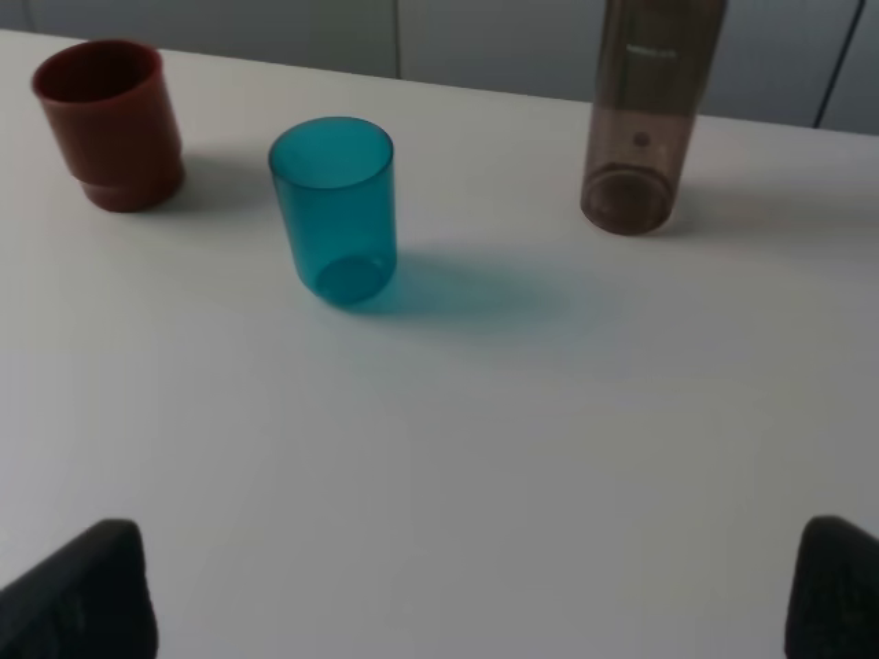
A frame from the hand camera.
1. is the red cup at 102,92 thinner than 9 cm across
yes
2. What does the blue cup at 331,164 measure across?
6.0 cm
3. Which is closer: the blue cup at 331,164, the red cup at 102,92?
the blue cup
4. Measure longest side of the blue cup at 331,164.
10.4 cm
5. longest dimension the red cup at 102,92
10.7 cm
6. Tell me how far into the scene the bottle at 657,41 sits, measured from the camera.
42.4 cm
